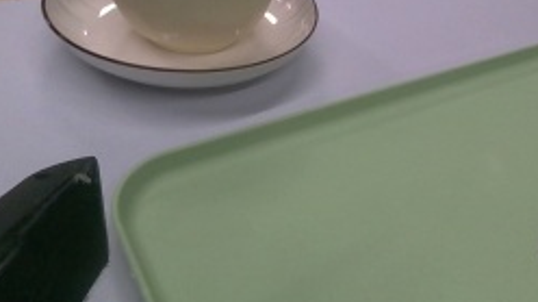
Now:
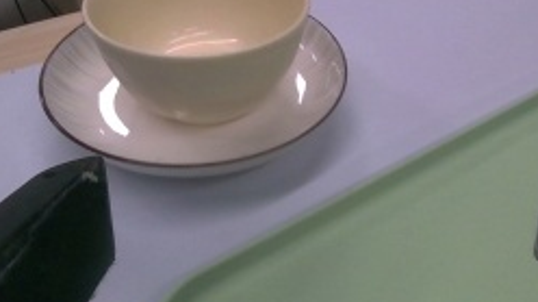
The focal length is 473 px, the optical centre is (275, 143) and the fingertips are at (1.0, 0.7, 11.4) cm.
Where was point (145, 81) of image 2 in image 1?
out of view
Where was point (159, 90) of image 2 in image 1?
[149, 7]
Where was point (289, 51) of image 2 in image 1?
out of view
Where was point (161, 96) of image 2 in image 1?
[150, 14]
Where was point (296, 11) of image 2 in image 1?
out of view
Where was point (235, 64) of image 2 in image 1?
out of view
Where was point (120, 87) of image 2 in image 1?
[114, 9]
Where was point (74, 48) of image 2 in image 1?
out of view
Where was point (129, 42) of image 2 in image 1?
out of view
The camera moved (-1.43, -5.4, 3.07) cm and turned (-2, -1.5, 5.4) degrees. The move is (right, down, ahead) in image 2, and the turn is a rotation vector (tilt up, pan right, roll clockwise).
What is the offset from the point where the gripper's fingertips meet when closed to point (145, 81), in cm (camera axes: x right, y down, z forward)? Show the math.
Same point in image 1: out of view, so can't triangulate
Depth by eye ≈ 23.4 cm
Right of the camera = (x - centre x) · depth / focal length = (145 - 275) · 23.4 / 473 = -6.4 cm
Down from the camera = (y - centre y) · depth / focal length = (81 - 143) · 23.4 / 473 = -3.1 cm
Offset = (right, down, depth) - fingertips = (-6.4, -3.1, 23.4) - (1.0, 0.7, 11.4) = (-7.4, -3.8, 12.0) cm
Would closing now pinch that exact spot? no
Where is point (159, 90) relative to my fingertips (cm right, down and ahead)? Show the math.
Same point in image 1: (149, 7)
Lens distortion: small
With the camera's turn undone = (149, 7) rotated by (2, 1.5, -5.4) degrees = (148, 2)
Parallax in y = 2 - 90 = -88 px
Pixels from centre = 2 - 143 = -141 px
Depth = (focal length · move down - pixels from centre · move ahead) / parallax = (473 · (-5.4) - (-141) · 3.07) / (-88) = (-2554.2 - (-432.87)) / (-88) = -2121.33 / (-88) = 24.1 cm
Right of the camera = (x - centre x) · depth / focal length = (159 - 275) · 24.1 / 473 = -5.9 cm
Down from the camera = (y - centre y) · depth / focal length = (90 - 143) · 24.1 / 473 = -2.7 cm
Offset = (right, down, depth) - fingertips = (-5.9, -2.7, 24.1) - (1.0, 0.7, 11.4) = (-6.9, -3.4, 12.7) cm
Would closing now pinch that exact spot? no
